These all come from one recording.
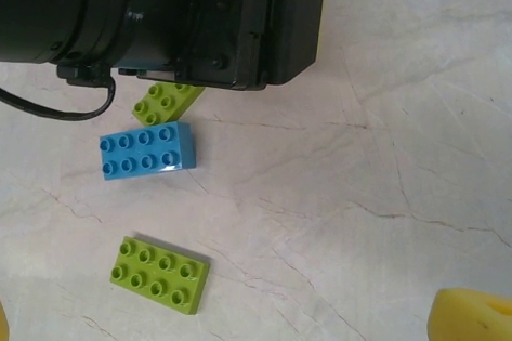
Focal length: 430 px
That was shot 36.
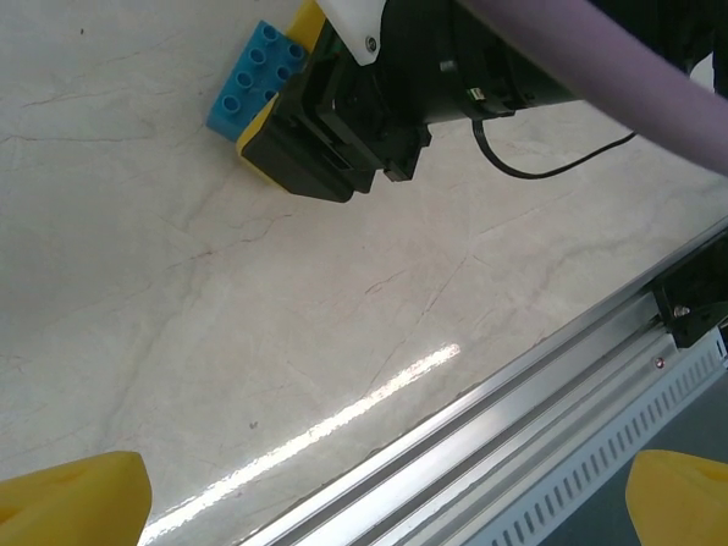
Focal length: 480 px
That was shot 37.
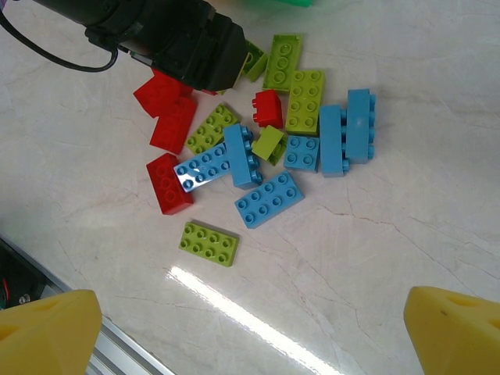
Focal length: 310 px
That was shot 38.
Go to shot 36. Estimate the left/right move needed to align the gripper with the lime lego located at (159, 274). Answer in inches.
Centering the tool tip on the lime lego located at (159, 274) calls for a sideways translation of 1.3 in to the left.

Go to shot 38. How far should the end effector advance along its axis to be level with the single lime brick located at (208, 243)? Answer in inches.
Moving straight along its axis, the tool tip reaches the level of the single lime brick located at (208, 243) after 8.0 in.

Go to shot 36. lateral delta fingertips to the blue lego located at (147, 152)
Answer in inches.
Measured sideways from the fingers, the position of the blue lego located at (147, 152) is 1.7 in to the left.

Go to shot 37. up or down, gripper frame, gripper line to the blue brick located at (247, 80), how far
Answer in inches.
In the eye-in-hand camera, the up/down gap between the gripper's aim and the blue brick located at (247, 80) is 2.5 in up.

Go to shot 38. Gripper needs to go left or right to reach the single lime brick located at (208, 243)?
Relative to my fingers, the single lime brick located at (208, 243) is on my left.

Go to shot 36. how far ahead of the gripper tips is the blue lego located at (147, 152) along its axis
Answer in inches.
The blue lego located at (147, 152) lies ahead of the gripper tips, along the gripper axis, by 7.5 in.

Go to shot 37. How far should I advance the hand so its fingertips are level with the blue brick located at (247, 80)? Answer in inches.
The gripper's remaining advance to be level with the blue brick located at (247, 80) is 8.2 in.

